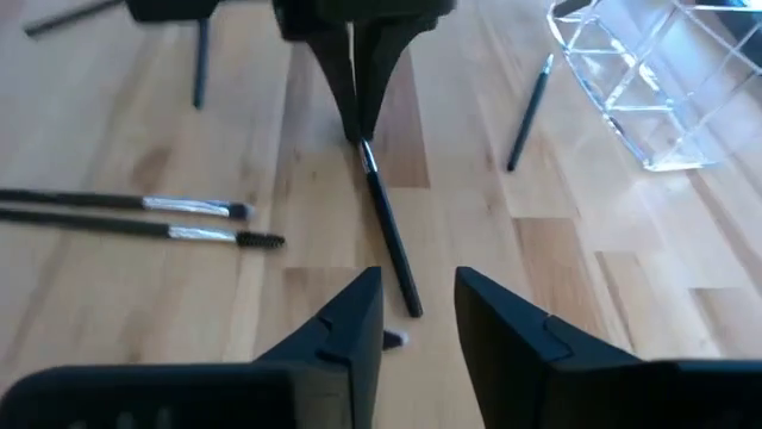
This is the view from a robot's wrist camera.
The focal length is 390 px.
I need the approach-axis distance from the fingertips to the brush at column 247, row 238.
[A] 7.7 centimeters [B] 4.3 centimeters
A

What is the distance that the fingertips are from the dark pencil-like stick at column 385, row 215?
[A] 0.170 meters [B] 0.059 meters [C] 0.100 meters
C

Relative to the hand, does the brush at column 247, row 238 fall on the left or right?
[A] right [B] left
B

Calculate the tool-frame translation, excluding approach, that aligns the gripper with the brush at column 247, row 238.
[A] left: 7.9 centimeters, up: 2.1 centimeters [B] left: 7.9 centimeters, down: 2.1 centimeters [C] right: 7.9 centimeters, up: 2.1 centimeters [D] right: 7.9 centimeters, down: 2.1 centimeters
B

